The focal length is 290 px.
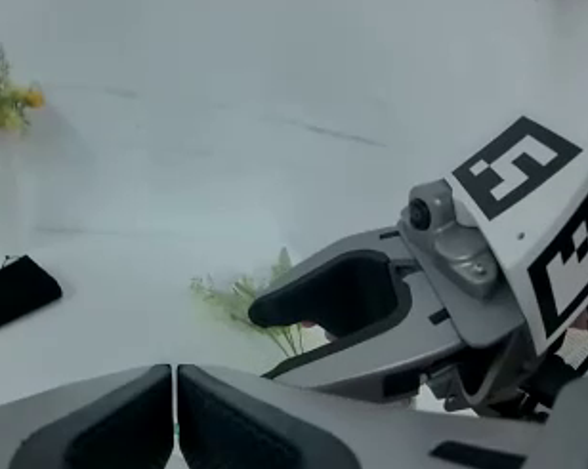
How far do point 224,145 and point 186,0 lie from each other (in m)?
0.322

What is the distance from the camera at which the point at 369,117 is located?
80.9cm

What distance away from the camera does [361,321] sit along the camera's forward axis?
0.673 feet

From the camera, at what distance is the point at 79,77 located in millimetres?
399

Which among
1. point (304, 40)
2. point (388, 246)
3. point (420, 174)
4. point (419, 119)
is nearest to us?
point (388, 246)

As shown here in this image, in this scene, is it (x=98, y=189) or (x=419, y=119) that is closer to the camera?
(x=98, y=189)

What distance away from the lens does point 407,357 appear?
0.426ft

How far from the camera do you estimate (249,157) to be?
664mm

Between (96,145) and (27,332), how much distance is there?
39.7 cm

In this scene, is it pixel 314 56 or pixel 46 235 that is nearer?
pixel 46 235

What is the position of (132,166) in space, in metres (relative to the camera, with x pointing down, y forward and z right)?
(-0.147, 0.528, -0.329)

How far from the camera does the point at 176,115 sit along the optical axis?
0.537 metres

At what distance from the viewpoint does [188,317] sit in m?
0.397

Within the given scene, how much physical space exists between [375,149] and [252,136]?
39.4 cm

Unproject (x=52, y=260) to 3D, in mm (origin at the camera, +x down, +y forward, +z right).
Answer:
(52, 388, -420)

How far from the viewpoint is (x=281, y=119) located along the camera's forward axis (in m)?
0.671

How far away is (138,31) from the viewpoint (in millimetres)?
428

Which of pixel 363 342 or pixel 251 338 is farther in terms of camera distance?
pixel 251 338

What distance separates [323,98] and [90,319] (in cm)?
70.0

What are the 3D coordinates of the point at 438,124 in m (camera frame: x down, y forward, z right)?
(-0.357, 0.984, 0.506)

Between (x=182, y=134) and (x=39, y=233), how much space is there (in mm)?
389

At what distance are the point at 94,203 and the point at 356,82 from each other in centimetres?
71.8

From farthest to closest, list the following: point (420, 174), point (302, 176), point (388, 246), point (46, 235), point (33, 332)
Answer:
point (420, 174), point (302, 176), point (46, 235), point (33, 332), point (388, 246)
